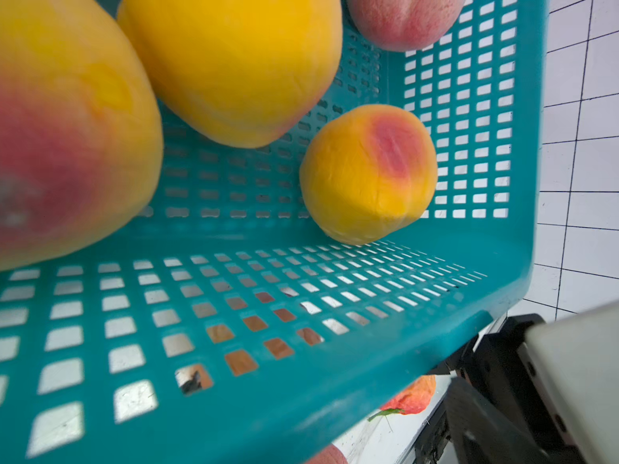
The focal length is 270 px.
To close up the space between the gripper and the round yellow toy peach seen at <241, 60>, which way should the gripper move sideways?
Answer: Left
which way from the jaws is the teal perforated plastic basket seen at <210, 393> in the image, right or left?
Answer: Left
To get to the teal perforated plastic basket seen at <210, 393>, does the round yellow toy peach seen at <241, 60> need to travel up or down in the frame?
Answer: Down
